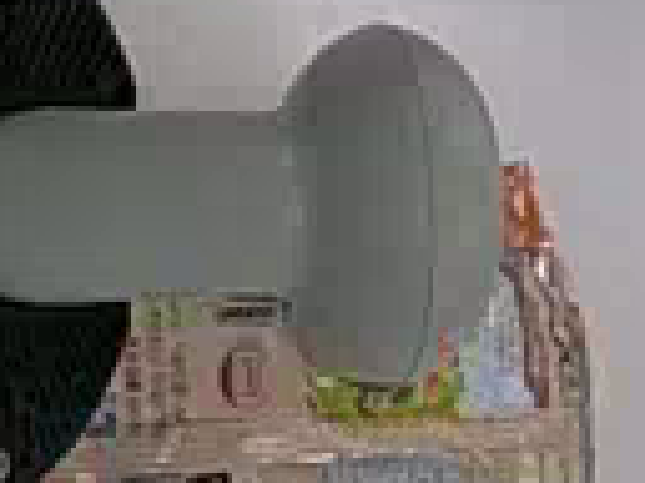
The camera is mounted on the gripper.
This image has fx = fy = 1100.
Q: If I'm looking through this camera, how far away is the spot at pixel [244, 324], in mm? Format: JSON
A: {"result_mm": 269}
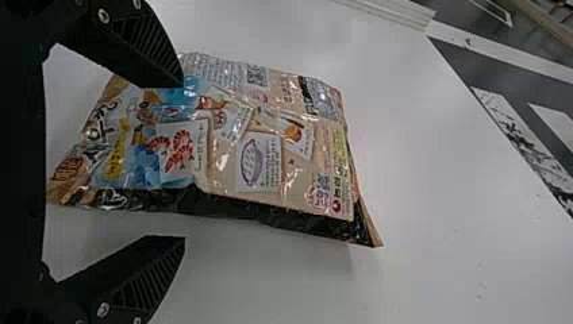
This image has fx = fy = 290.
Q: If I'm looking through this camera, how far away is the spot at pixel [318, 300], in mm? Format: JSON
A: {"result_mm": 201}
